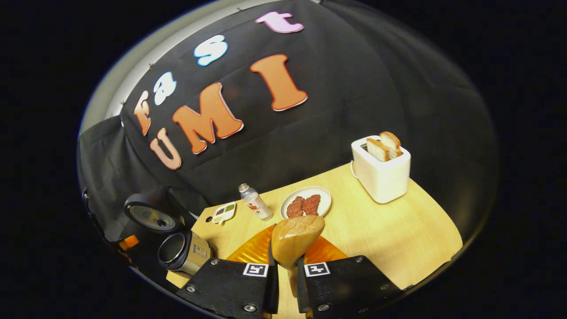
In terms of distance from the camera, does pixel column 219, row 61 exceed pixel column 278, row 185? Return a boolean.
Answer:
False
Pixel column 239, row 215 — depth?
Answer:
Approximately 64.2 centimetres.
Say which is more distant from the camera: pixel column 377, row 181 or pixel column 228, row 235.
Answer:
Pixel column 228, row 235.
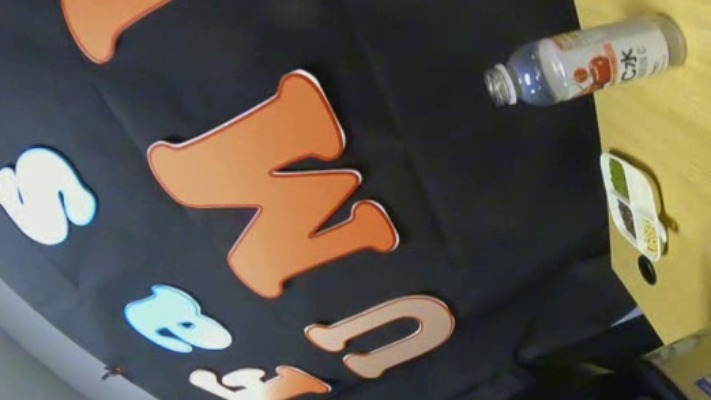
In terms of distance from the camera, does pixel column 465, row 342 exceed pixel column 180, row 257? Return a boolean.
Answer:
True
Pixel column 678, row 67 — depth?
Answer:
Approximately 32.4 centimetres.
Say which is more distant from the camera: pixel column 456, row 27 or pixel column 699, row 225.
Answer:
Pixel column 456, row 27.
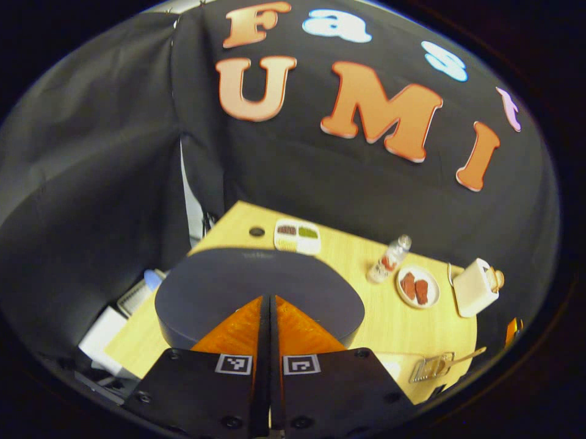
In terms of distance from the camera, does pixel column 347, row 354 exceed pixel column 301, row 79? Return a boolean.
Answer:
False
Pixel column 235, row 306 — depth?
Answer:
Approximately 13.7 centimetres.
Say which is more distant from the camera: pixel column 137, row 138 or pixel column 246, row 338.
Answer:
Pixel column 137, row 138.
